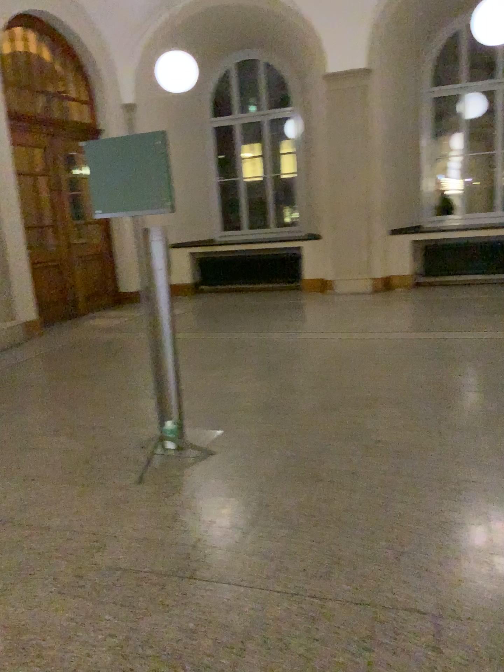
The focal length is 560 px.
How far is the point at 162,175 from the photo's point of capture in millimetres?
2887

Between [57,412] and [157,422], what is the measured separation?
119cm

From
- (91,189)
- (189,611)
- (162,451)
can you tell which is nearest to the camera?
(189,611)

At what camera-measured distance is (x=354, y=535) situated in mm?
2375

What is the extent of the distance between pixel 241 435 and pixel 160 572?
1.38 m

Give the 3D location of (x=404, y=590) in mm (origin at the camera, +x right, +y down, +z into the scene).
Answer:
(555, 947, 2020)

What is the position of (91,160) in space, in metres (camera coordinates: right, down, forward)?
(-0.85, -0.90, 2.97)

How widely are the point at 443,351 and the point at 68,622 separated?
12.8 ft

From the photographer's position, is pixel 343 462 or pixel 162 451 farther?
pixel 162 451

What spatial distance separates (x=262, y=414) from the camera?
153 inches

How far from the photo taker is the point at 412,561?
85.7 inches

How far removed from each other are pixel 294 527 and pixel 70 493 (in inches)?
48.1

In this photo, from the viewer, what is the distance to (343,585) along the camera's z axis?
81.4 inches

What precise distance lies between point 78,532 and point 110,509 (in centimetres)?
21

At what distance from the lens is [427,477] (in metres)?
2.83

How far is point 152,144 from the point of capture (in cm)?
289

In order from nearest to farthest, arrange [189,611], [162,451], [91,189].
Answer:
[189,611] → [91,189] → [162,451]

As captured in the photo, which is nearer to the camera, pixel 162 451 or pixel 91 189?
pixel 91 189

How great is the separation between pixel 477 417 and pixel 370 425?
687 mm

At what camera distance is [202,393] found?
4.43 m

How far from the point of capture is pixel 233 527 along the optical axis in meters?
2.50

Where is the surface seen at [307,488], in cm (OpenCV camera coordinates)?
(28, 80, 281)
